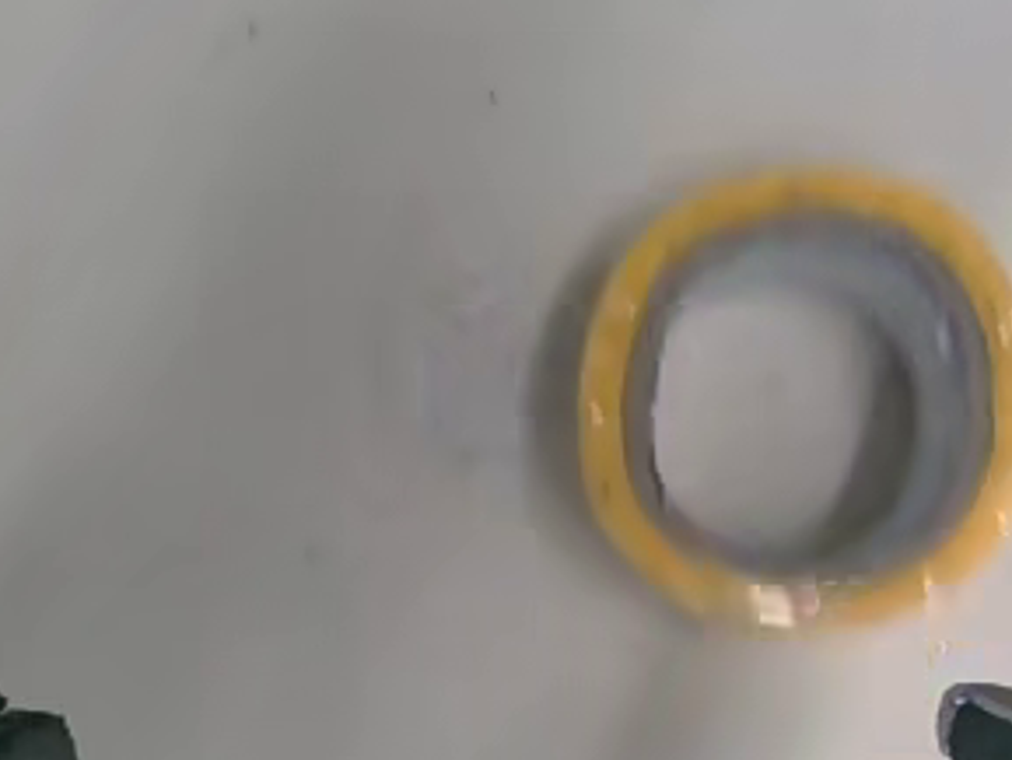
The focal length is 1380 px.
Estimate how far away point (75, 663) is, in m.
0.154
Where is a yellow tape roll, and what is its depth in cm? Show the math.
Pixel: (691, 576)
Edge pixels: (807, 173), (807, 625)
Apparent span = 625 - 173 = 452 px
True span ≈ 4.8 cm
Depth = focal length * true span / apparent span = 1380 * 4.8 / 452 = 14.7 cm
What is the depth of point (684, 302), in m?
0.149
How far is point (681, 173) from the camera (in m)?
0.150
